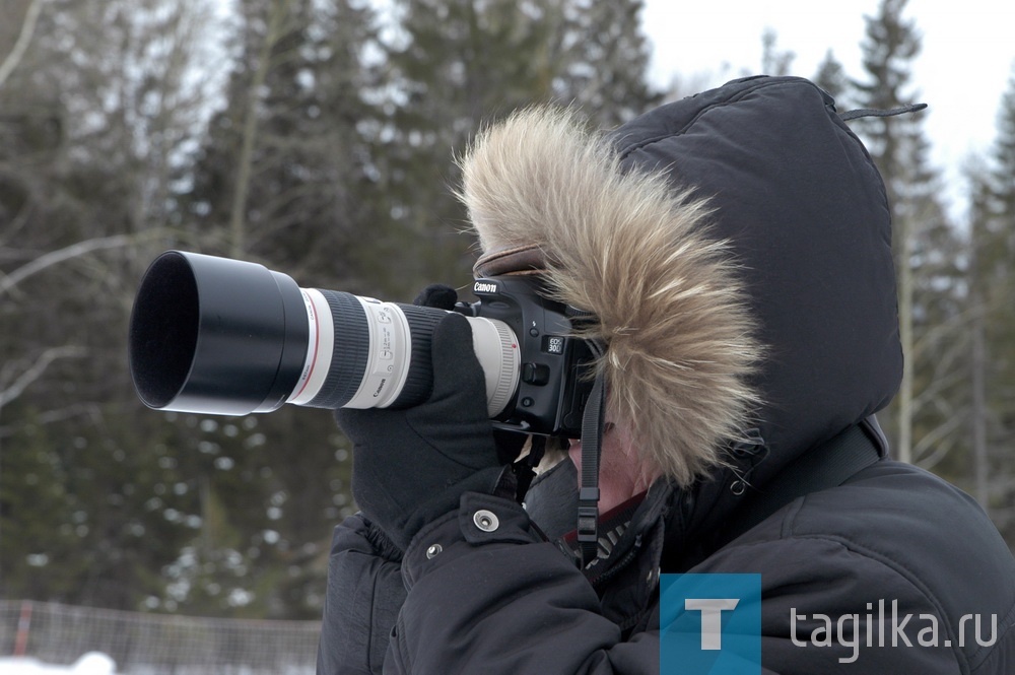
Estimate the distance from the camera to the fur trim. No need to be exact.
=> about 974 mm
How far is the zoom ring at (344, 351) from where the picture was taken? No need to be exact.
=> about 953 mm
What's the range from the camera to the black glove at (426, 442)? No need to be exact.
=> about 944 mm
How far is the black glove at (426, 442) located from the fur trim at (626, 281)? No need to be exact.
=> about 175 mm
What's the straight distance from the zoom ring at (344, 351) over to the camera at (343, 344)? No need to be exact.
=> about 5 mm
